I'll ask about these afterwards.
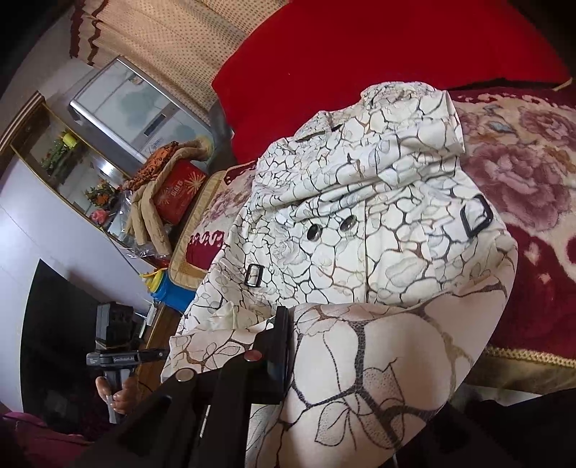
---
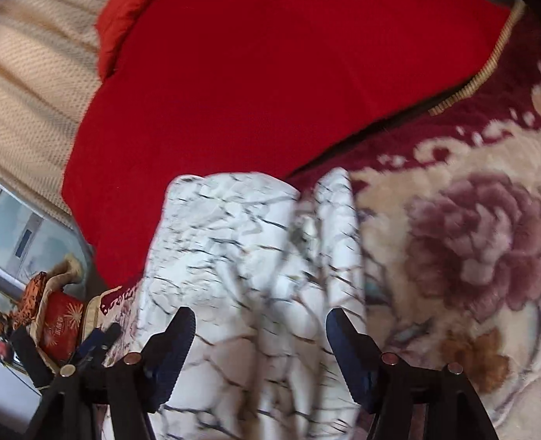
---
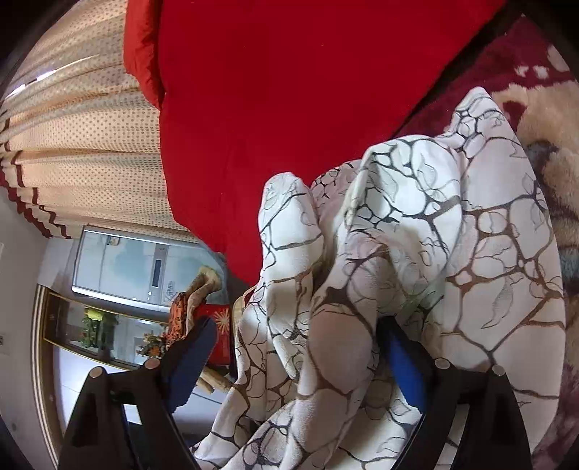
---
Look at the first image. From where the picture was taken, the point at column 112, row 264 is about 1.268 meters away.
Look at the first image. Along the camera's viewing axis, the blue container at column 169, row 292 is 0.970 meters out.
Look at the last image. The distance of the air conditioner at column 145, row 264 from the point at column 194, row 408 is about 1.157 meters.
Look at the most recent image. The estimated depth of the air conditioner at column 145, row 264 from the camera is 1.218 meters.
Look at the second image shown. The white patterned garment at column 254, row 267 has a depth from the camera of 0.164 meters.
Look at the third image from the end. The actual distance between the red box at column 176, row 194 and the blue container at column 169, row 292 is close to 0.476 meters.
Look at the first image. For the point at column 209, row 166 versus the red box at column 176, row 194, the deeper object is the point at column 209, row 166.
